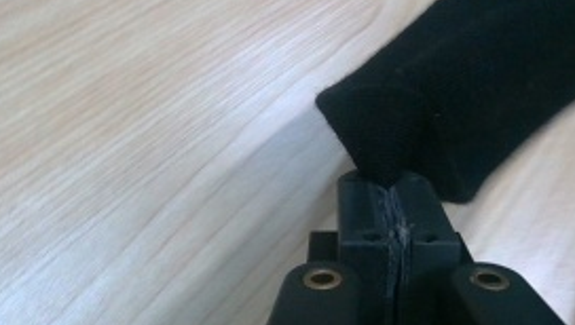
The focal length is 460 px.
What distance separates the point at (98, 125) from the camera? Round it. Close to 14 cm.
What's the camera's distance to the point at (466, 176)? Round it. It's 14 cm away.
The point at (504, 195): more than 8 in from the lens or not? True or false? false
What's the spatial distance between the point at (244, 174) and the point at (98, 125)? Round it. ~4 cm
